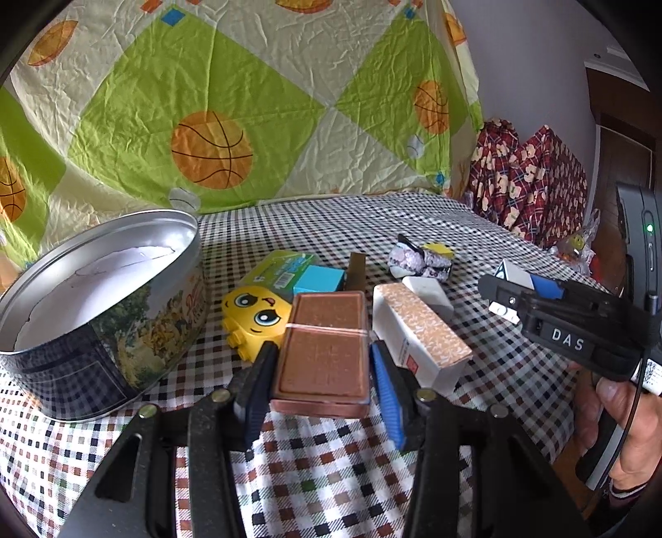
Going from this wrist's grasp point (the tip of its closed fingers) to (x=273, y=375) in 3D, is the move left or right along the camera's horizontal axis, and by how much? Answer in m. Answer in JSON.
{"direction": "left", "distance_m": 0.021}

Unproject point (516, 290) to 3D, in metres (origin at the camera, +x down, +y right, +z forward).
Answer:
(0.005, 0.132, 0.137)

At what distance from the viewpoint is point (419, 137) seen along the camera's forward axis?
548 mm

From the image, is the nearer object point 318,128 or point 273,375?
point 273,375

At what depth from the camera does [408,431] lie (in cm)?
6.1

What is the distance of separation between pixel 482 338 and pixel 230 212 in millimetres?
482

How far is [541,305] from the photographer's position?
4.16 inches

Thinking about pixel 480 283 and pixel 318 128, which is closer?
pixel 480 283

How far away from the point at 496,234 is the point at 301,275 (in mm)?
429

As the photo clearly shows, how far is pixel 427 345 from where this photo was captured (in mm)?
126

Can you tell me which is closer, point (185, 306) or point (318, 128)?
point (185, 306)

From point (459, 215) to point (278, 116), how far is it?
45.5cm

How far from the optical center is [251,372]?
8.7 cm

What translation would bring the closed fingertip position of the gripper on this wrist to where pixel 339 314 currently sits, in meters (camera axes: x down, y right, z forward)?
(-0.018, 0.009, 0.002)

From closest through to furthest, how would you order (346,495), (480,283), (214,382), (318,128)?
1. (346,495)
2. (214,382)
3. (480,283)
4. (318,128)

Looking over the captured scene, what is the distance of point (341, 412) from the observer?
93 mm

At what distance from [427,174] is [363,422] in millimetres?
662

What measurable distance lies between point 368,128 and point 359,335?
21.07 inches

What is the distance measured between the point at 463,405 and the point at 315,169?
50.2 centimetres

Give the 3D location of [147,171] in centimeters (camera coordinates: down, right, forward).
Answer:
(-20.7, -32.7, 35.0)

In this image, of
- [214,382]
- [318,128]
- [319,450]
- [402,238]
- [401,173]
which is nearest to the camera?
[319,450]

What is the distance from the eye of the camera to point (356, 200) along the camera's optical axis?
1.750ft

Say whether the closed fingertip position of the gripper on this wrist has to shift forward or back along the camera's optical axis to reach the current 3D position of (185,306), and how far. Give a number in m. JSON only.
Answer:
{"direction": "forward", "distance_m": 0.033}

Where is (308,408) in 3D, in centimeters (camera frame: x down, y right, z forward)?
(5.1, -0.6, 9.3)

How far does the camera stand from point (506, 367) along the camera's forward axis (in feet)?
0.501

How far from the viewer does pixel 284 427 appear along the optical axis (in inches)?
4.70

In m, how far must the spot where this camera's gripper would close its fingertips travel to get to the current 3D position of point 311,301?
0.028
